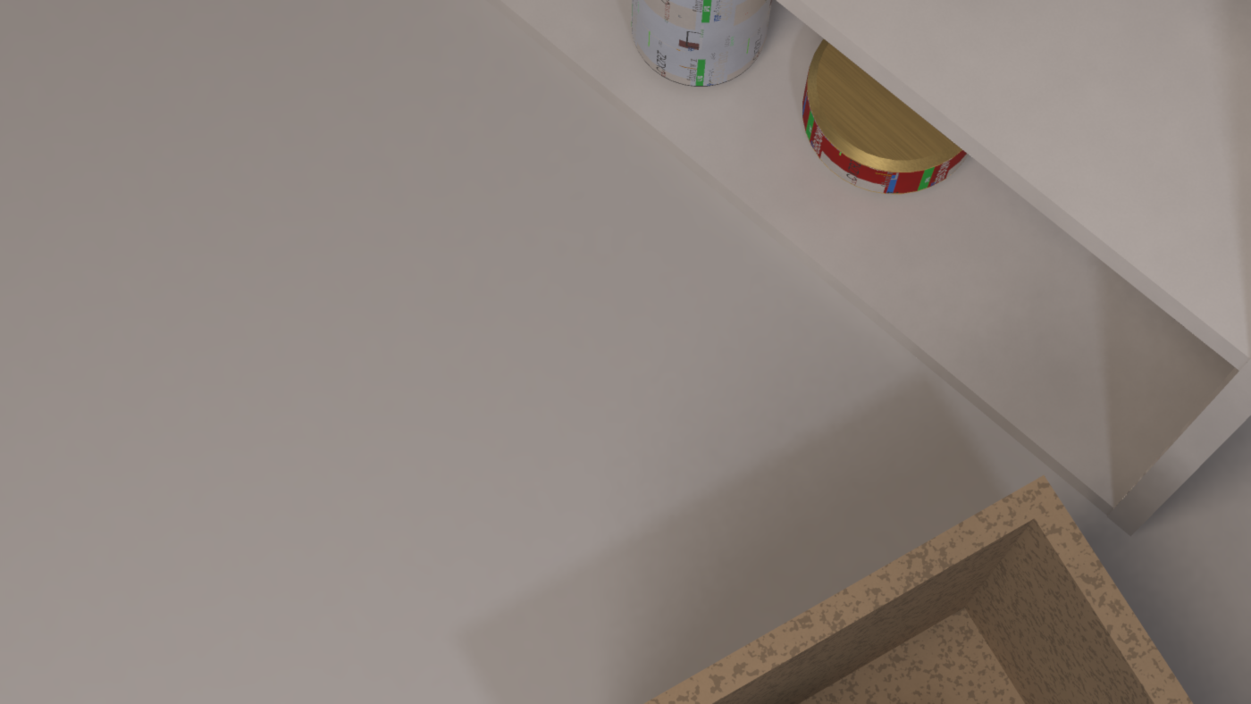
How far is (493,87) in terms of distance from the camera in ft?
3.472

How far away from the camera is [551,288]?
1.026 m

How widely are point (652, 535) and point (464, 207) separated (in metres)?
0.185

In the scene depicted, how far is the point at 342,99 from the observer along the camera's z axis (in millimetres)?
1055

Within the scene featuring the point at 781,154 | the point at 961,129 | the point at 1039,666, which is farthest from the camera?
the point at 781,154

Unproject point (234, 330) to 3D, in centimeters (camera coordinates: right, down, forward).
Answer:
(-18.4, -1.0, 101.8)

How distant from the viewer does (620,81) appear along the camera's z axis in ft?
3.427

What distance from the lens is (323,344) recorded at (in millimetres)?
1016

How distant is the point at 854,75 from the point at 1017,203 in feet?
0.328

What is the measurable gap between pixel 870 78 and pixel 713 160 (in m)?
0.084

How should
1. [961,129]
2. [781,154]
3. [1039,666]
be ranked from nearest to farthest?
[961,129] < [1039,666] < [781,154]

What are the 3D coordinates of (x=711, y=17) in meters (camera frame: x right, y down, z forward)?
(0.039, -0.150, 0.971)

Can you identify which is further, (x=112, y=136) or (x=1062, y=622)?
(x=112, y=136)

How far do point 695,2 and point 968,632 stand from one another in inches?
12.09

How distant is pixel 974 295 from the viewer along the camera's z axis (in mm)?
1012

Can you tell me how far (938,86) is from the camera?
80.6 cm

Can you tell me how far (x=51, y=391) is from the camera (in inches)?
39.65

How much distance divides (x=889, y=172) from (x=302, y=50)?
296 millimetres

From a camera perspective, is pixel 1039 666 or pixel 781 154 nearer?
pixel 1039 666

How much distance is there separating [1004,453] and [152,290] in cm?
40.7

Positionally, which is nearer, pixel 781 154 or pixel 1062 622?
pixel 1062 622

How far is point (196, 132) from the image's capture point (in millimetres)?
1049

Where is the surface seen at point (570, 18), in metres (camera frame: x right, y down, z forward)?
(-0.027, -0.163, 1.055)
